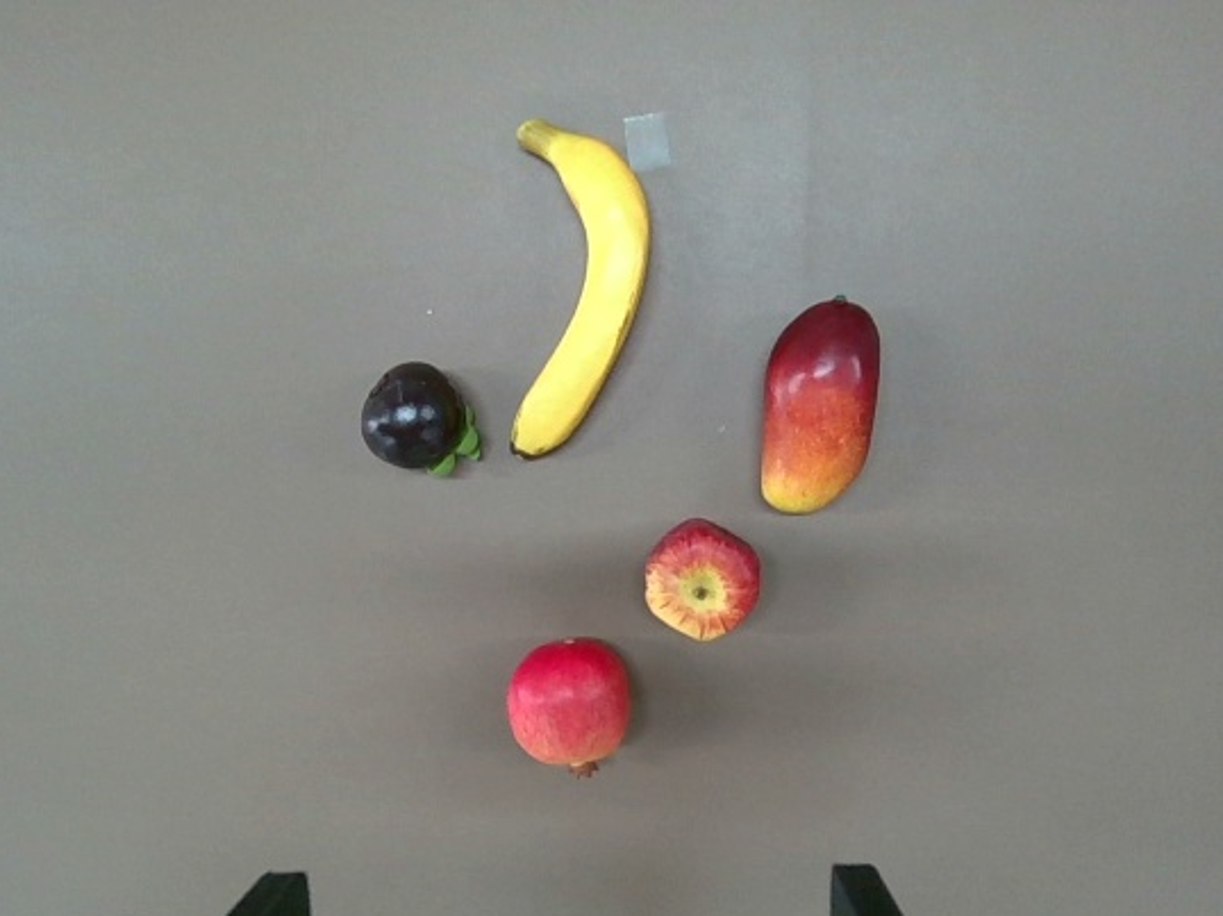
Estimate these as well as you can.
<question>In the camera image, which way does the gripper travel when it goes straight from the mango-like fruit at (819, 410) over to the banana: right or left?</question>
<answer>Left</answer>
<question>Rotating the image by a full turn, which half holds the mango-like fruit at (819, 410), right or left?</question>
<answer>Right</answer>
